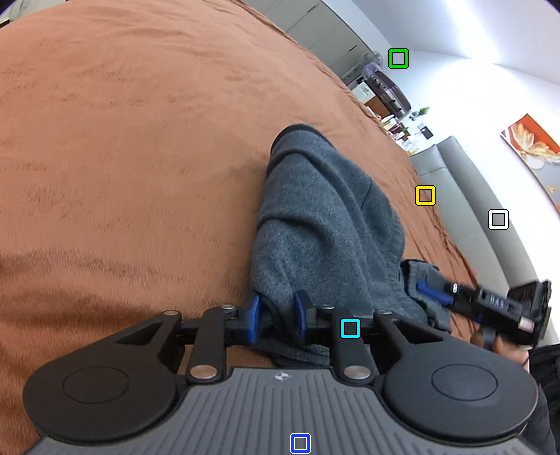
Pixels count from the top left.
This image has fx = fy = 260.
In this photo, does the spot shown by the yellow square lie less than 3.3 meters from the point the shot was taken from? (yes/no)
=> Yes
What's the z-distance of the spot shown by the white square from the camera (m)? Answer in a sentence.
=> The distance between the lens and the spot shown by the white square is 1.28 meters.
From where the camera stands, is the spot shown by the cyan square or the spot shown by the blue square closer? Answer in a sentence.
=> For the spot shown by the cyan square versus the spot shown by the blue square, closer to the camera is the spot shown by the blue square.
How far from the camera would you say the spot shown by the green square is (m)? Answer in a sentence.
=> The distance between the lens and the spot shown by the green square is 2.82 meters.
